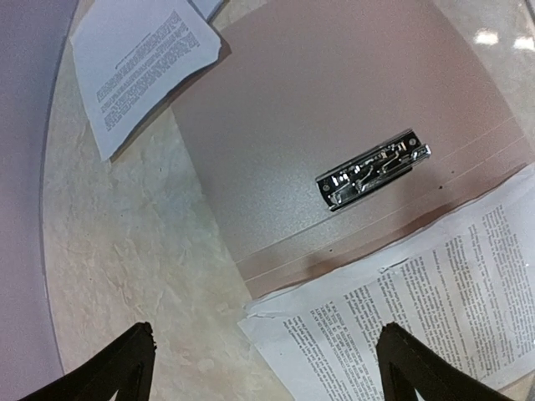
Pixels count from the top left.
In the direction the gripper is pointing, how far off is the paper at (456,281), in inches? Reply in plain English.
Along the gripper's pointing direction, the paper at (456,281) lies ahead of the fingertips by 3.5 in.

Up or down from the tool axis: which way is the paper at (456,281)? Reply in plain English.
For pointing at the paper at (456,281), the required vertical shift in the gripper's frame is down.

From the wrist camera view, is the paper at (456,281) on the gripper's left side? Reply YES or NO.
NO.

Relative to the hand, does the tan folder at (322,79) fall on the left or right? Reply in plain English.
For alignment with the tan folder at (322,79), the direction of travel is right.

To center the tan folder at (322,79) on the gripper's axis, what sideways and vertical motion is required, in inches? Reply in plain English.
Aligning the claw with the tan folder at (322,79) in the tool frame takes 2.0 in right and 3.2 in up.

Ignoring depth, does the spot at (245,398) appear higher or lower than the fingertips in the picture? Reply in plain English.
The spot at (245,398) is lower in the picture.

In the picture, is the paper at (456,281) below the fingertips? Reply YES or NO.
NO.

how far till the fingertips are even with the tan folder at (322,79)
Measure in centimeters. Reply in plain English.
The approach-axis offset between the TCP and the tan folder at (322,79) is 20.9 cm.

